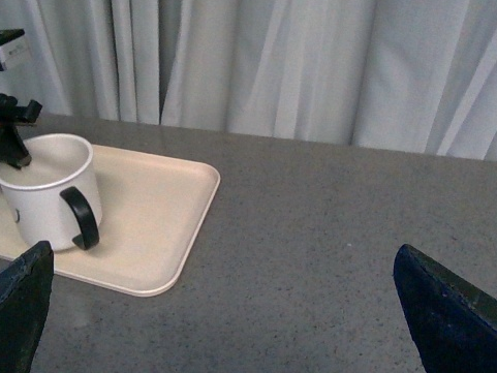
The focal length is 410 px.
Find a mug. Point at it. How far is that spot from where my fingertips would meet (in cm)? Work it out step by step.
Where the fingertips would meet: pixel (222, 255), depth: about 10.0 cm
Mug: pixel (51, 194), depth: about 36.5 cm
Forward = object depth - fingertip depth = 36.5 - 10.0 = 26.5 cm
Right of the fingertips: about -13.2 cm
Down from the fingertips: about 0.6 cm
Straight-line distance = sqrt(forward^2 + right^2 + down^2) = sqrt(26.5^2 + (-13.2)^2 + 0.6^2) = 29.6 cm
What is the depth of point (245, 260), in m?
0.419
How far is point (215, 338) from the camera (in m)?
0.345
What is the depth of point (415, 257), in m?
0.092
